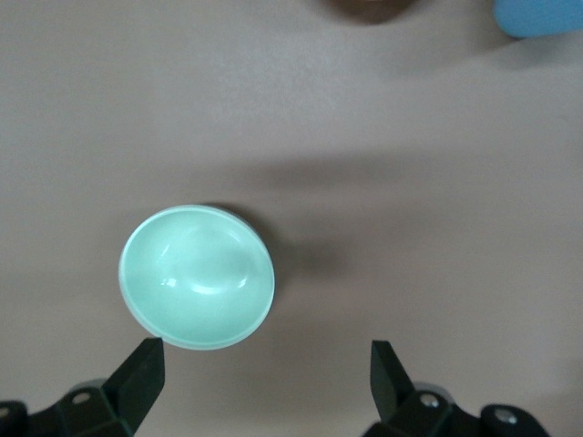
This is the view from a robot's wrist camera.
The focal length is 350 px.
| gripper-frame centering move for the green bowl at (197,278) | left by 0.085 m / down by 0.022 m |
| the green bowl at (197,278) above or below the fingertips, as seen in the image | above |
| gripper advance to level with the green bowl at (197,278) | 0.193 m |
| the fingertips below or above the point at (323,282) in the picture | below |
